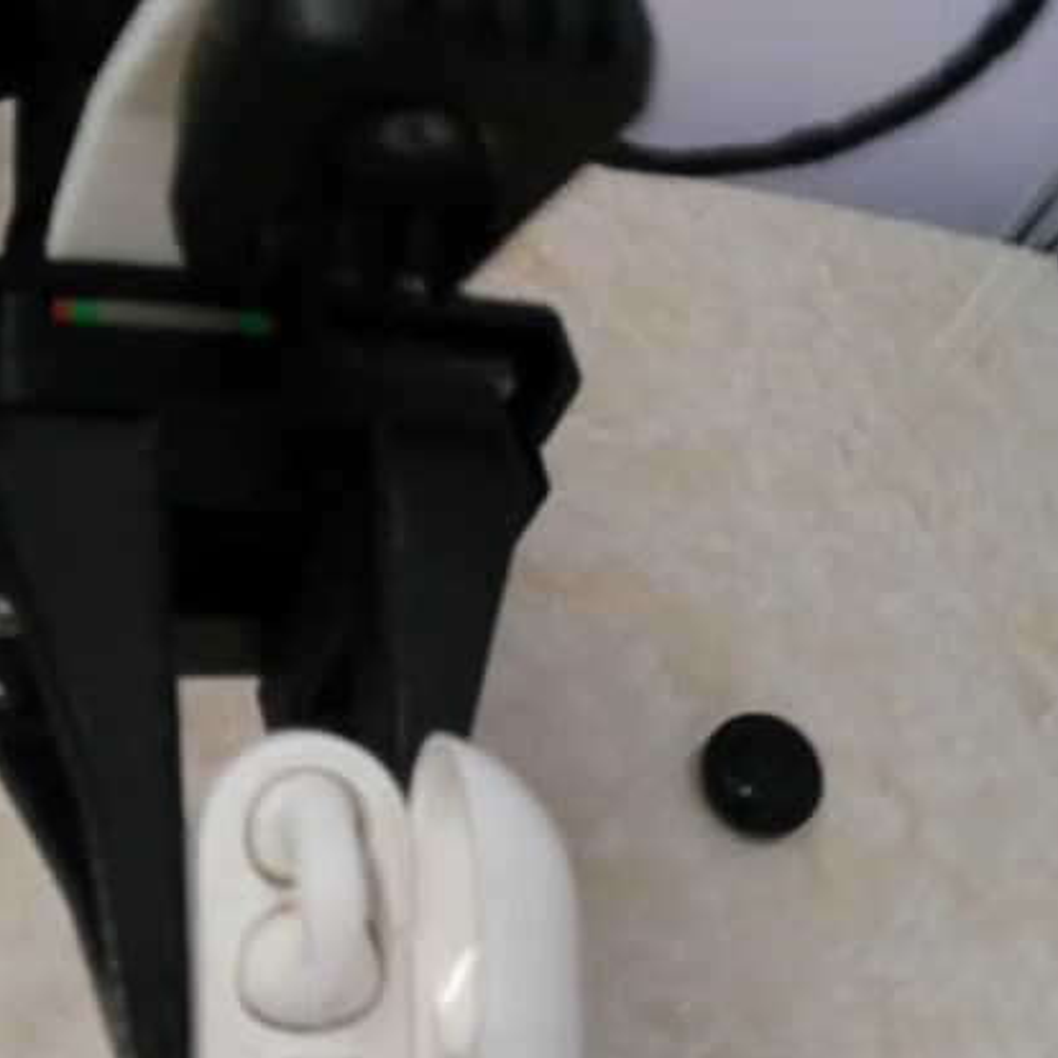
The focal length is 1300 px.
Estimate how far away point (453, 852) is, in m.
0.127
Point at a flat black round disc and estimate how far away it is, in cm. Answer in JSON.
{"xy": [760, 775], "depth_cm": 47.6}
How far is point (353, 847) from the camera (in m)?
0.133
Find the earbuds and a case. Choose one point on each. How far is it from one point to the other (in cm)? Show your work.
Earbuds: at (305, 885), depth: about 13.0 cm
Case: at (364, 1020), depth: about 13.2 cm
Difference in the image plane: about 1.6 cm
Depth difference = 13.2 - 13.0 = 0.2 cm
Straight-line distance = sqrt(difference in the image plane^2 + depth difference^2) = sqrt(1.6^2 + 0.2^2) = 1.6 cm
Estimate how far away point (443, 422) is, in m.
0.166
